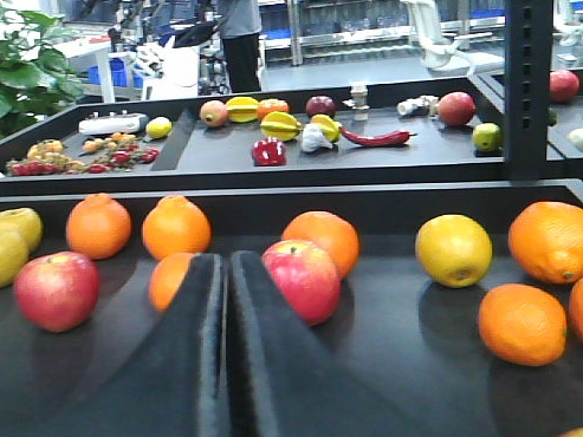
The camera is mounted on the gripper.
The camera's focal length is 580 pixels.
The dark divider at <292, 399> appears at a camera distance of 3 inches.
